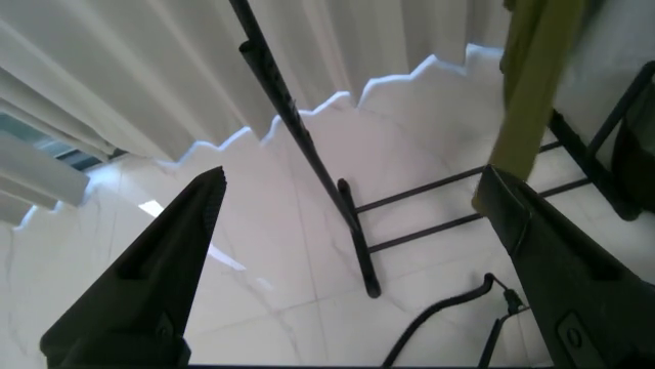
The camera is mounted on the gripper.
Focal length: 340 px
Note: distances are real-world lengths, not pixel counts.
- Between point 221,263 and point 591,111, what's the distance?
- around 1247 millimeters
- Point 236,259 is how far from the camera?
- around 1156 millimeters
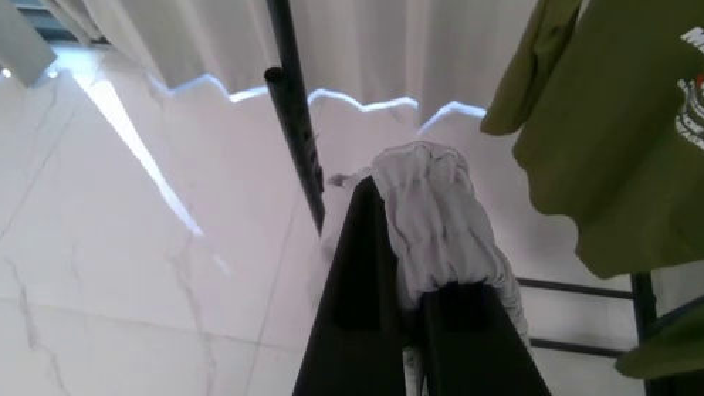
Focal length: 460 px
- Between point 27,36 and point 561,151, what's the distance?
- around 1642 millimeters
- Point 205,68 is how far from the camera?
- around 1479 millimeters
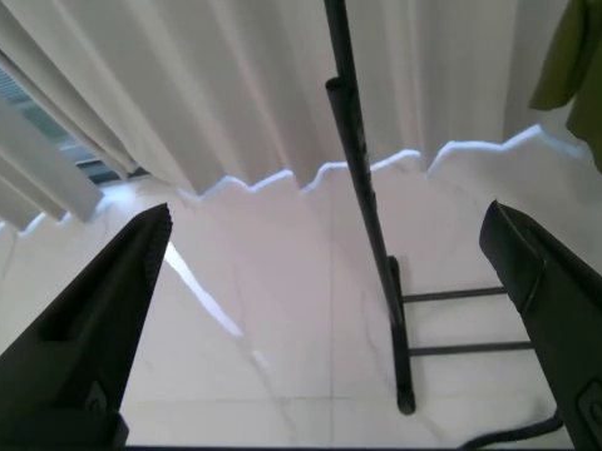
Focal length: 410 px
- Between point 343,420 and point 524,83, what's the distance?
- around 1020 millimeters
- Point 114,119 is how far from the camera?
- around 1342 millimeters
